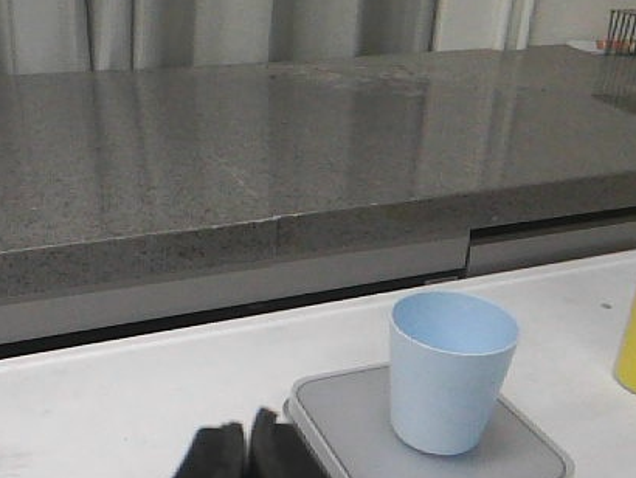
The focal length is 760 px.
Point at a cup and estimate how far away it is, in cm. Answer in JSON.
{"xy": [453, 368], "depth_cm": 42.9}
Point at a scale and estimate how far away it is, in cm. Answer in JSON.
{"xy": [461, 475], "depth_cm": 46.1}
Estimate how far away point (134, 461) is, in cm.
52.1
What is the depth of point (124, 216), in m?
0.656
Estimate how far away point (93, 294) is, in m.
0.639
